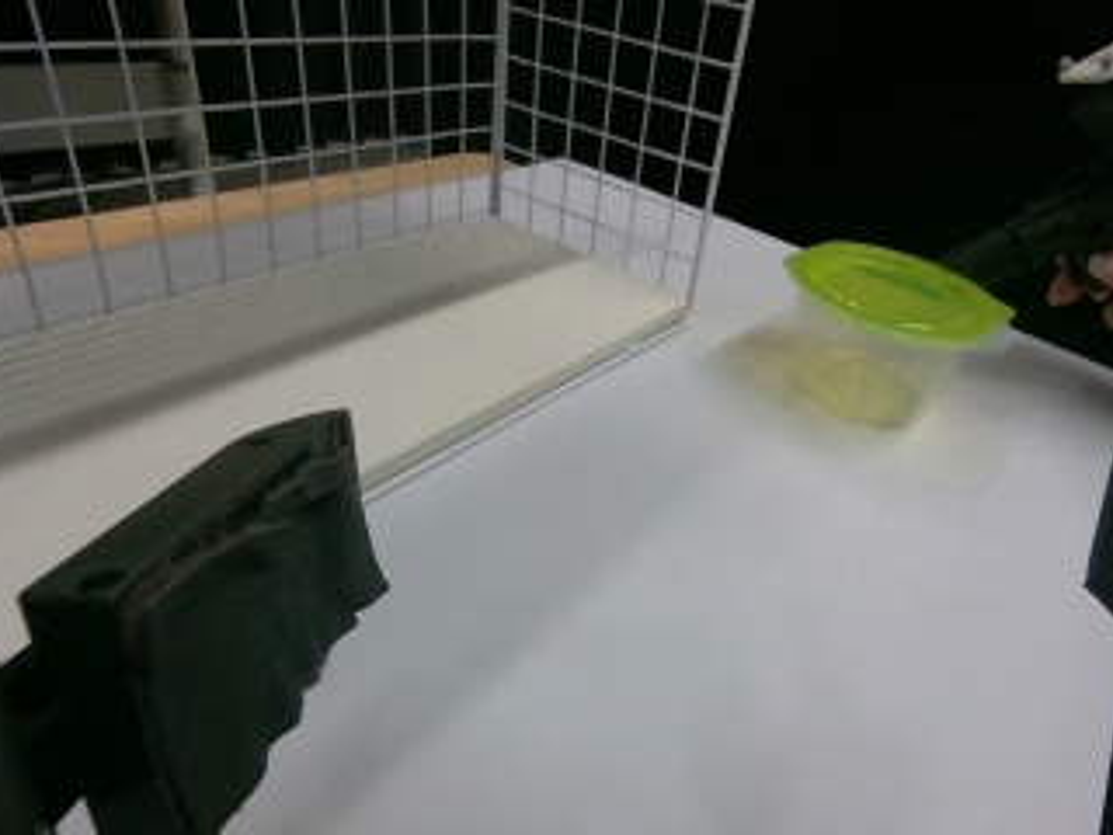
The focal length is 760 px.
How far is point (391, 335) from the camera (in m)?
0.347
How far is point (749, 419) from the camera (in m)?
0.369
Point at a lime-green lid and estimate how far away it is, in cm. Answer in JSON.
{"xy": [916, 304], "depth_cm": 37.1}
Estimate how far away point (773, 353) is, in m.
0.431
